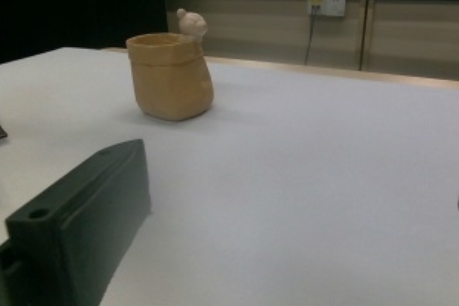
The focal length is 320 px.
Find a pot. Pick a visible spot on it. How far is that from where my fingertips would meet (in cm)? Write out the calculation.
Where the fingertips would meet: pixel (299, 147), depth ≈ 11.2 cm
Pot: pixel (168, 73), depth ≈ 31.2 cm
Forward = object depth − fingertip depth = 31.2 − 11.2 = 20.0 cm
Right of the fingertips ≈ -11.1 cm
Down from the fingertips ≈ -6.0 cm
Total distance = √(forward² + right² + down²) = √(20.0² + (-11.1)² + (-6.0)²) = 23.6 cm
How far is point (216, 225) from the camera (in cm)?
20.2
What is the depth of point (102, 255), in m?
0.07
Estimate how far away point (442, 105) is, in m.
0.35
